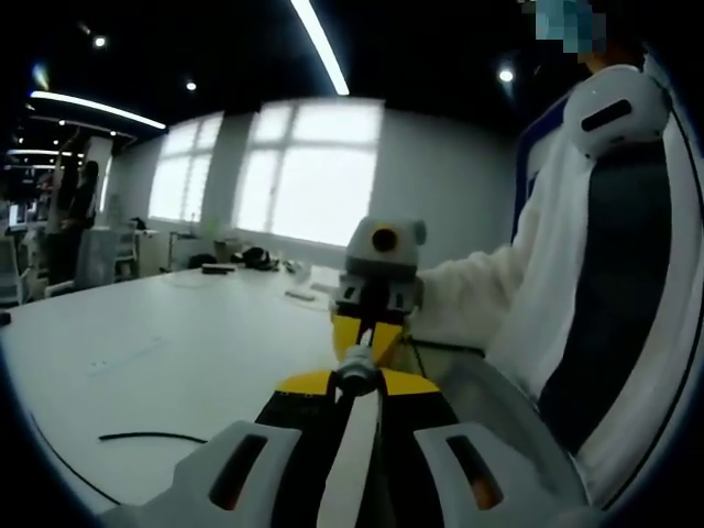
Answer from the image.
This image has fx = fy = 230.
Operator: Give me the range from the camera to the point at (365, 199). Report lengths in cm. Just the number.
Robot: 239.9
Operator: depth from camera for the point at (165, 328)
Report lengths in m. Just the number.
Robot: 0.517
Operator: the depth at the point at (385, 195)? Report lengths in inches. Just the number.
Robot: 92.3
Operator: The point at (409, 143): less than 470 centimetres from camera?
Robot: Yes
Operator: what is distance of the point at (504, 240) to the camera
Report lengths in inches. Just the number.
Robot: 85.6
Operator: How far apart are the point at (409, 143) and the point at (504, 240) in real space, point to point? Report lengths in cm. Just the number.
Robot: 147.7
